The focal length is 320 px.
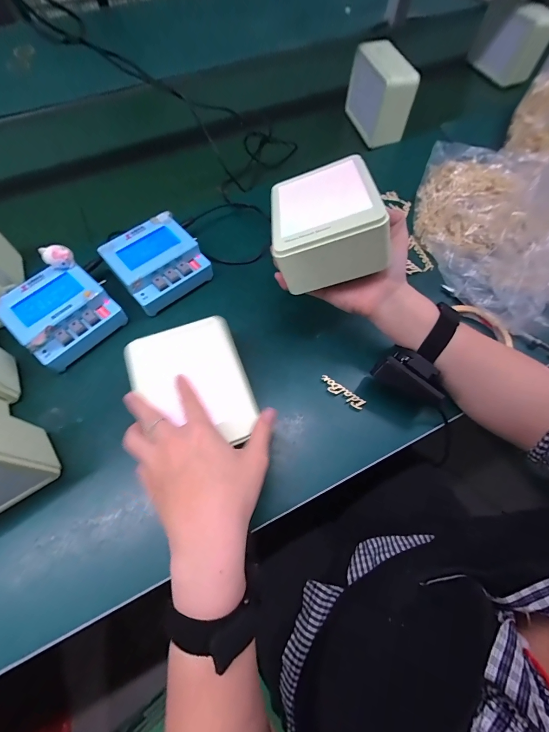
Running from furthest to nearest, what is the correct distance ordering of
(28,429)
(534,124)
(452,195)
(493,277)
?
(534,124)
(452,195)
(493,277)
(28,429)

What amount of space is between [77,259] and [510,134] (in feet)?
2.510

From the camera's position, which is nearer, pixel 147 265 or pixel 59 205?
pixel 147 265

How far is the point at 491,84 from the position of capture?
2.387ft

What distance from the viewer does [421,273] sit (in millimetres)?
443

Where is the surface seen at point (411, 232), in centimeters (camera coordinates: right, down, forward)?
(20.3, -19.9, 47.5)

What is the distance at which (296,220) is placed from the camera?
44.2 centimetres

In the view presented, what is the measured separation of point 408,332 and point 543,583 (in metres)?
0.220

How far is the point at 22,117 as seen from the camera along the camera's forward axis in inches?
20.13

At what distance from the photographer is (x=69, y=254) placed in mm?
368

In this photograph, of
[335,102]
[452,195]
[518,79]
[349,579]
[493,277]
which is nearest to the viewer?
[349,579]

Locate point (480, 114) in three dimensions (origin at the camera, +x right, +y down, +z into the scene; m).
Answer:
(0.513, -0.626, 0.792)

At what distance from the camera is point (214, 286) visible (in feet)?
1.420

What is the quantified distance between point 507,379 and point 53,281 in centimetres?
51.3

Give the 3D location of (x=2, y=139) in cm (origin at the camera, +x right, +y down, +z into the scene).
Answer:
(-44.7, -37.2, 52.3)

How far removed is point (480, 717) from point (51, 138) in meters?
0.806

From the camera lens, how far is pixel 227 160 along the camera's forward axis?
0.528 metres

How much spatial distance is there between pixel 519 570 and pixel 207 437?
0.695 ft

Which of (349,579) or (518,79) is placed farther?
(518,79)

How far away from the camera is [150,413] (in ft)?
0.941

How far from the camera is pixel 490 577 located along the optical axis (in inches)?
6.98

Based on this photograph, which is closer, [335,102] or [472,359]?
[472,359]

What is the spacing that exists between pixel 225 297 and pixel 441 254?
1.003 feet
